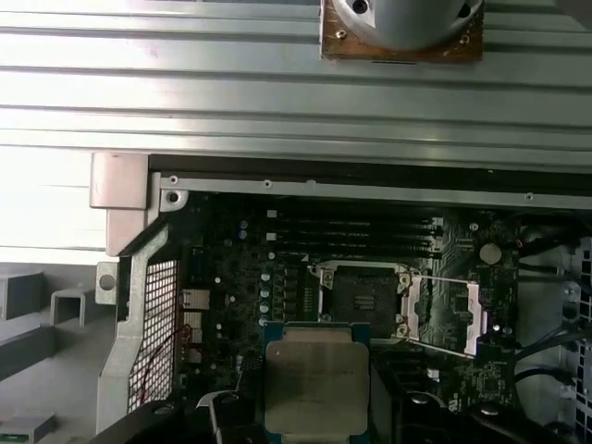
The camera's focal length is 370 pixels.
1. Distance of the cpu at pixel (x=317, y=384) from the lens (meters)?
0.149 meters
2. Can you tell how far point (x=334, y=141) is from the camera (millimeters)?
366 millimeters
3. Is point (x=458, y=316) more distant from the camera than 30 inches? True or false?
false
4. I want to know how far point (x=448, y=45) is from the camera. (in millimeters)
355 millimeters
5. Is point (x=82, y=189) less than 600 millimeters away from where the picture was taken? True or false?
true
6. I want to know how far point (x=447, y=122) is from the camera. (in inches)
14.4 inches
